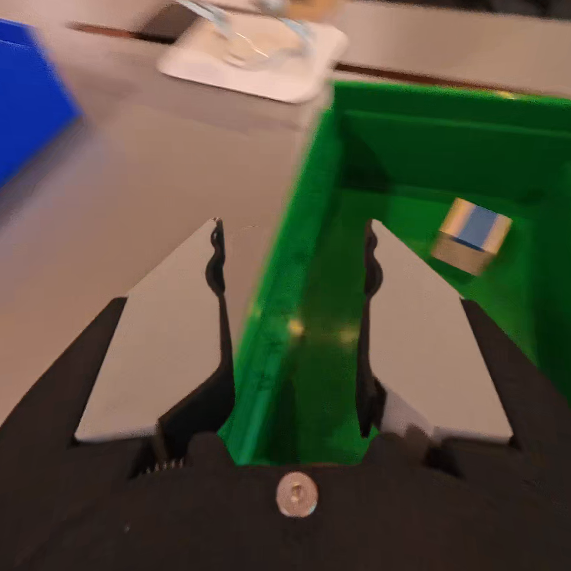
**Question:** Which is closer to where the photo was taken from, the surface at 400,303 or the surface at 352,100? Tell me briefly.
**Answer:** the surface at 400,303

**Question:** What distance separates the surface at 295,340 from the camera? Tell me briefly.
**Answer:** 28.9 centimetres or so.

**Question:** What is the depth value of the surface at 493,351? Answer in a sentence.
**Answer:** The depth is 7.7 centimetres.

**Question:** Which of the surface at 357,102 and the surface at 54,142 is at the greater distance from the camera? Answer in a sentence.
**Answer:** The more distant is the surface at 54,142.

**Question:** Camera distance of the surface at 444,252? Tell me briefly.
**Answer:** 29.0 centimetres or so.

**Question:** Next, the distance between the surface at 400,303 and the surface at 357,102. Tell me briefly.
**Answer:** Around 24.7 centimetres, point to point.

